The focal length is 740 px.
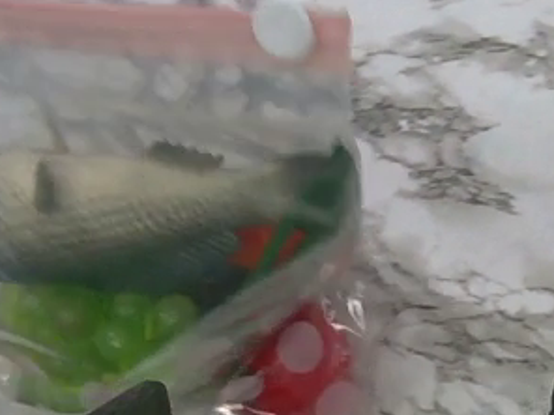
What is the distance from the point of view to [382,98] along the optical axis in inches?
18.86

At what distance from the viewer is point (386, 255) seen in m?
0.45

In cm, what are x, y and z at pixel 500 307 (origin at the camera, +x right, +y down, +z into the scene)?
(12.9, 5.7, 41.1)

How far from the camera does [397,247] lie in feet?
1.46

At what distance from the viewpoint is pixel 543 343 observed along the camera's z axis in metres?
0.40

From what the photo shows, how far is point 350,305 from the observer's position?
446 millimetres

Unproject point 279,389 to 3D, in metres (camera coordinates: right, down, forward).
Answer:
(0.001, 0.092, 0.366)

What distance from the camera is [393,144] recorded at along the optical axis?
0.47m

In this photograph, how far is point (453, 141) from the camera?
0.45 meters

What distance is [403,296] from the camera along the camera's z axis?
436mm

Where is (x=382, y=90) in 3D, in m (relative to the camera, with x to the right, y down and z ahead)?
(0.069, -0.075, 0.480)

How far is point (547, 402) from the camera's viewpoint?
38.6 cm
